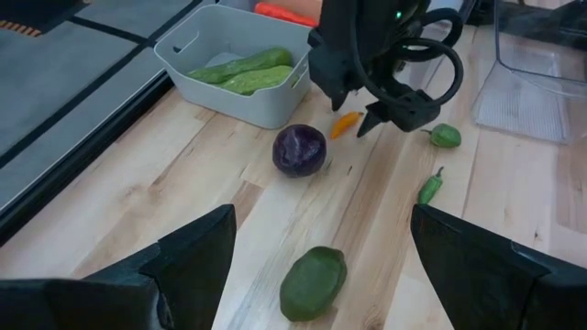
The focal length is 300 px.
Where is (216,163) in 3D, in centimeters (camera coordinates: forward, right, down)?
(38.6, -10.3, -0.6)

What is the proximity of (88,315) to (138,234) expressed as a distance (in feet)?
1.091

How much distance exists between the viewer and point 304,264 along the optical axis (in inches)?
10.62

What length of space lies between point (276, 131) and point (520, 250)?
1.185 ft

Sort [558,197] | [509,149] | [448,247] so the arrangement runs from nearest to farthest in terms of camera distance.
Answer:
1. [448,247]
2. [558,197]
3. [509,149]

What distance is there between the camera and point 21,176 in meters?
1.403

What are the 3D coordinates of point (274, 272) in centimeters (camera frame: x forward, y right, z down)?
(30.7, -2.3, 10.8)

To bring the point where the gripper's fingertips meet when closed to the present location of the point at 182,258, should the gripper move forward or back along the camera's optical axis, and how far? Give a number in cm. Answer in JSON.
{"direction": "back", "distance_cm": 4.1}

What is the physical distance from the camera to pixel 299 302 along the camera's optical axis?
25.6 centimetres

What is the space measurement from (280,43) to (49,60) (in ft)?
7.190

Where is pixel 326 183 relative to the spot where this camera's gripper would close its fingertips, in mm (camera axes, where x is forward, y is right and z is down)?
(256, 26, 0)

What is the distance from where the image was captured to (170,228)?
0.337 meters

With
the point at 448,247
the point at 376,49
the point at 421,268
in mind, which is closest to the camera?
the point at 448,247

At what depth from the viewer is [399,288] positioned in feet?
0.970

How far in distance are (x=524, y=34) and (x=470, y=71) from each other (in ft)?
0.482

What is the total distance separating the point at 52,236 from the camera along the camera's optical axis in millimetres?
334

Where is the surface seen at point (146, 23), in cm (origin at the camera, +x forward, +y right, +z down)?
(211.5, -107.9, -104.0)

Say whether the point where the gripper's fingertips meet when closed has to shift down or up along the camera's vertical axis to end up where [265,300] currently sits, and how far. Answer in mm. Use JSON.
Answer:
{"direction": "down", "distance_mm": 112}

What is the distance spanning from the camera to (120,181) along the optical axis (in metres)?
0.373

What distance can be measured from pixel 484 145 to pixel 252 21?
37.2 centimetres

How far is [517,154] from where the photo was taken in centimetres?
38.2

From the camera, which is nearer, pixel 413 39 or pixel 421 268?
pixel 413 39

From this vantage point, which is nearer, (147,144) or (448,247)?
(448,247)

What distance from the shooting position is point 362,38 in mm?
231

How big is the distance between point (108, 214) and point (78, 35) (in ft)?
7.715

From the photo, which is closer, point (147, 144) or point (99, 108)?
point (147, 144)

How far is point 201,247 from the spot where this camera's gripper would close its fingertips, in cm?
4.8
